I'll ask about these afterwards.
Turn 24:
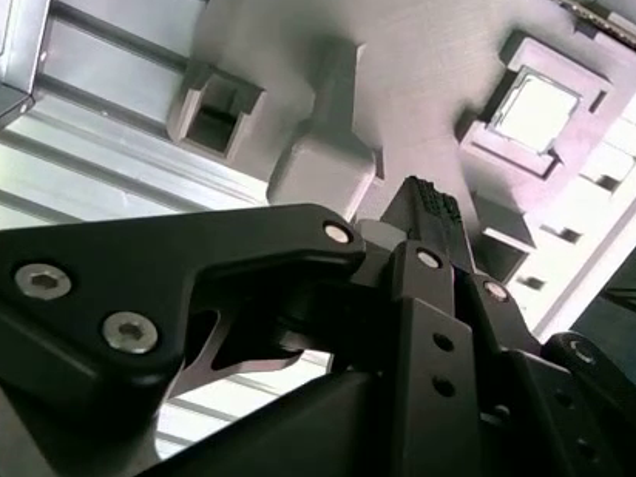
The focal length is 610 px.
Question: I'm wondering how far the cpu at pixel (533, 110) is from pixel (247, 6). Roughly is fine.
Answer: It comes to 15 cm.

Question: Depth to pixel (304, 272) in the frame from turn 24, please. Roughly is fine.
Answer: 11 cm from the camera.

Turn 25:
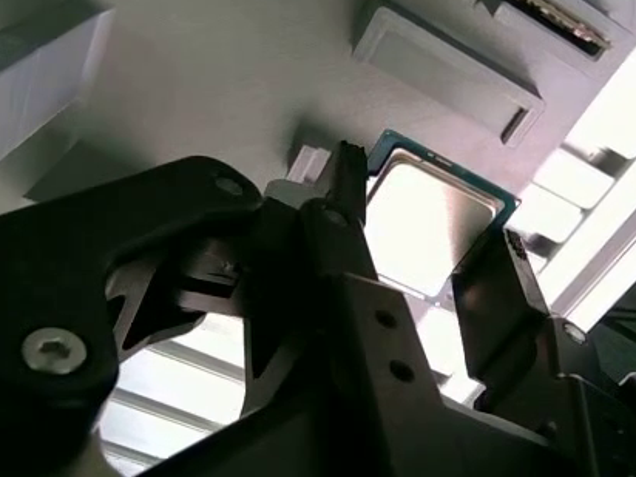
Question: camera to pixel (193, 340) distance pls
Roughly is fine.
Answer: Maybe 27 cm.

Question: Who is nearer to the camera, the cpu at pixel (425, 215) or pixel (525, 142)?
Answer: Looks like the cpu at pixel (425, 215).

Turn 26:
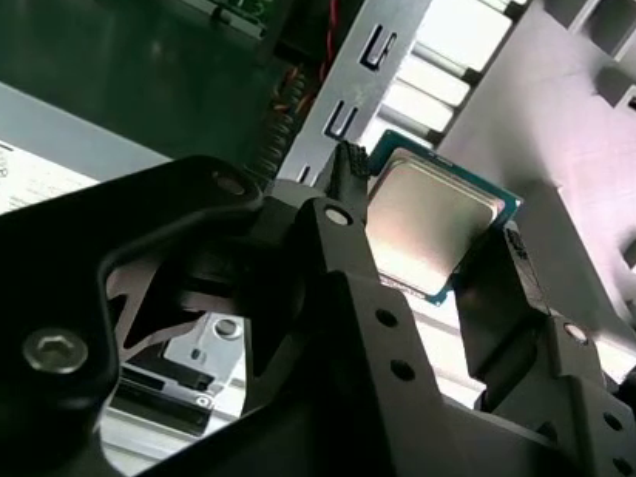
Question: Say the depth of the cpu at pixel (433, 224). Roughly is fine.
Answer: Around 15 cm.

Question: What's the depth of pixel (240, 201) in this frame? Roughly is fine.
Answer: The camera is 11 cm from pixel (240, 201).

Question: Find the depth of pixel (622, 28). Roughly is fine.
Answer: Roughly 27 cm.

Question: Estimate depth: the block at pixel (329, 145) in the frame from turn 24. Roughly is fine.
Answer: The block at pixel (329, 145) in the frame from turn 24 sits about 19 cm away.

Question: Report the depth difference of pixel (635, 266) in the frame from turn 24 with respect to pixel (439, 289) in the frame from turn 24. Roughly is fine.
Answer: Approximately 124 cm.

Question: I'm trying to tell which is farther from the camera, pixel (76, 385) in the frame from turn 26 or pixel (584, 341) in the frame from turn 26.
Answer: Pixel (584, 341) in the frame from turn 26 is further.

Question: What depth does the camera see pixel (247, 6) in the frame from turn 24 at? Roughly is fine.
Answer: Looks like 31 cm.

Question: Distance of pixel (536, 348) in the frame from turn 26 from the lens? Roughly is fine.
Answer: I'd estimate 11 cm.

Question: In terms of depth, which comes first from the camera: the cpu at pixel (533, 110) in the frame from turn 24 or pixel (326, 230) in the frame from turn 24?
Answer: Pixel (326, 230) in the frame from turn 24 is nearer the lens.

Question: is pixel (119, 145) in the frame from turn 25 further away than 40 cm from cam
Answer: no

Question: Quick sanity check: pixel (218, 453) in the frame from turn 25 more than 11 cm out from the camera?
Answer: no

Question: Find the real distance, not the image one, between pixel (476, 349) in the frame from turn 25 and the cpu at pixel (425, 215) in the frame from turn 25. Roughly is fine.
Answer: Around 3 cm, point to point.

